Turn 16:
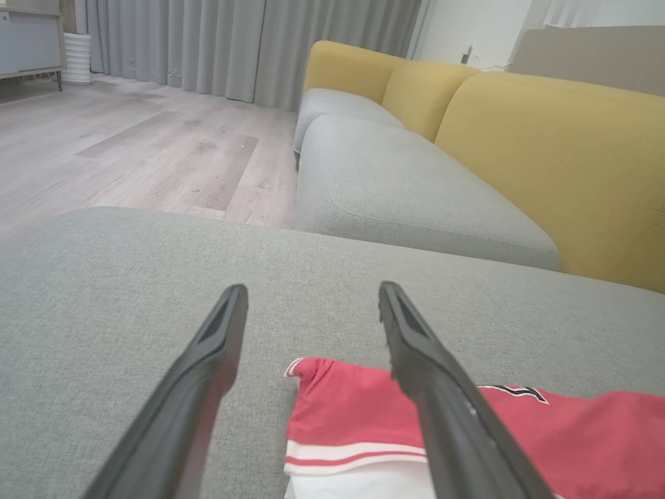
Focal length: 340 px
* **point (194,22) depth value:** 318.4 centimetres
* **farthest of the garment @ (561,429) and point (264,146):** point (264,146)
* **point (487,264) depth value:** 51.2 centimetres
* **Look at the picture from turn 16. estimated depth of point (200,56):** 332.0 centimetres
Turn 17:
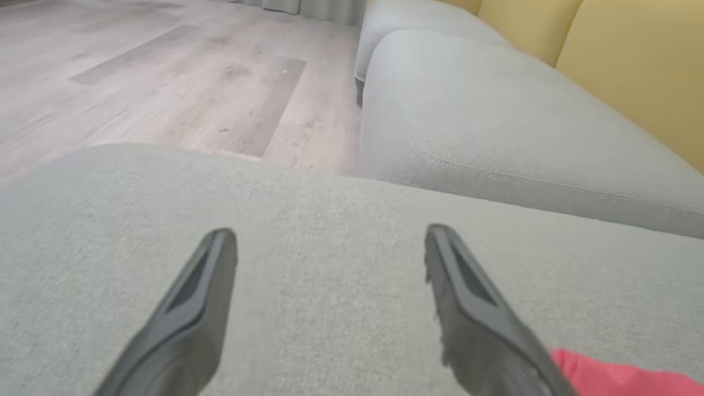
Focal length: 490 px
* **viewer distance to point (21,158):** 109.8 centimetres
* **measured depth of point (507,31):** 217.3 centimetres
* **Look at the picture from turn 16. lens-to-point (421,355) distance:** 7.8 centimetres
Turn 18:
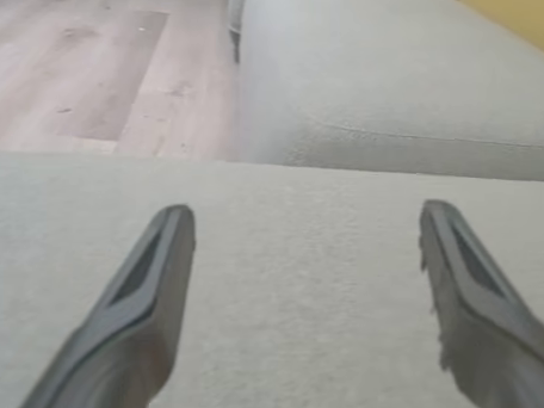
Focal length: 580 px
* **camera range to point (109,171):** 44.3 centimetres
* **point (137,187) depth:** 42.3 centimetres
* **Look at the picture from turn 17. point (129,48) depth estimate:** 205.8 centimetres
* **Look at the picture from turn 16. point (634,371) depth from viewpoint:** 34.4 centimetres
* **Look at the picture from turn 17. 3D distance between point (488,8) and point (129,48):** 179.5 centimetres
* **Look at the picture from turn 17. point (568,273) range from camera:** 39.8 centimetres
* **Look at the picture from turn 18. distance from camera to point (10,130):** 129.7 centimetres
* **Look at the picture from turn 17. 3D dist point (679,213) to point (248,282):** 68.8 centimetres
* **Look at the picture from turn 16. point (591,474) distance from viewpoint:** 21.0 centimetres
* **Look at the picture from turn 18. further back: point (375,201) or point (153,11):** point (153,11)
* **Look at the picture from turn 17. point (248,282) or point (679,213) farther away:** point (679,213)
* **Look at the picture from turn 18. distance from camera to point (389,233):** 38.6 centimetres
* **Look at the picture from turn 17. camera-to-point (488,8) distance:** 258.2 centimetres
